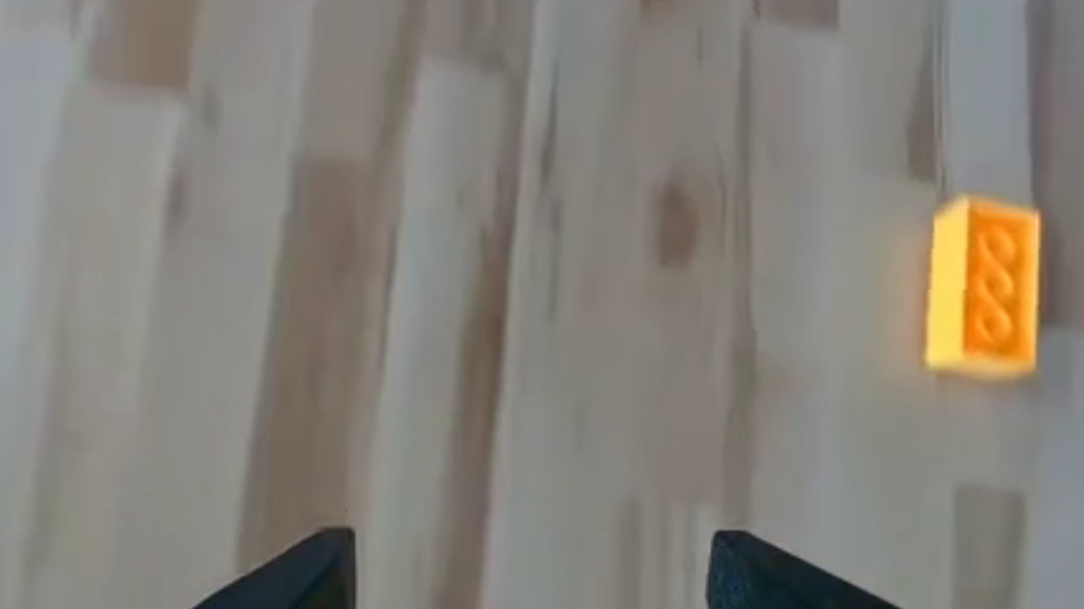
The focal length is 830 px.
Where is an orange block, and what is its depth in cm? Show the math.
Position in the image: (988, 232)
Edges: (979, 376), (991, 202)
Apparent span = sqrt((991 - 979)**2 + (376 - 202)**2) = 174 px
Real span ~ 6.8 cm
Depth = focal length * real span / apparent span = 830 * 6.8 / 174 = 32.4 cm
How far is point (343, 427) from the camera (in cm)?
29.8
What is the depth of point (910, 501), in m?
0.317
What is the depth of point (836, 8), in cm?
35.1
